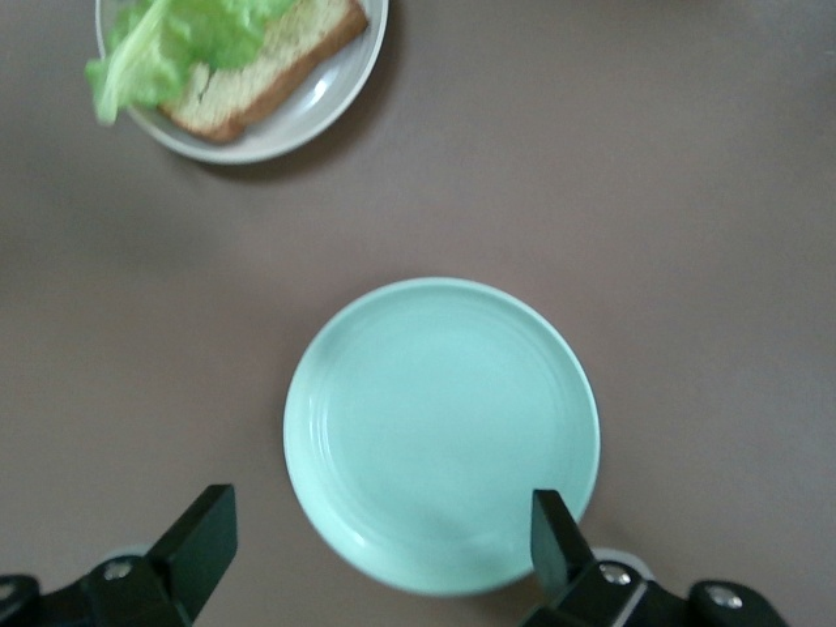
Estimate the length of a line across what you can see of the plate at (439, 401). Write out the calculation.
Physical size: about 20.1 cm
Edge pixels: (334, 549), (545, 321)
Apparent size = sqrt((545 - 334)^2 + (549 - 321)^2) = 311 px
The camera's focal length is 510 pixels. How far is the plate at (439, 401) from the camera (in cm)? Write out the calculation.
Depth = focal length * physical size / apparent size = 510 * 20.1 / 311 = 33.0 cm
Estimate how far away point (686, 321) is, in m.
0.323
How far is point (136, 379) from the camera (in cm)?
36.9
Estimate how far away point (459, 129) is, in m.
0.338
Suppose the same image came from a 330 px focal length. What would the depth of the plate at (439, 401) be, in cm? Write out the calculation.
Depth = focal length * physical size / apparent size = 330 * 20.1 / 311 = 21.3 cm
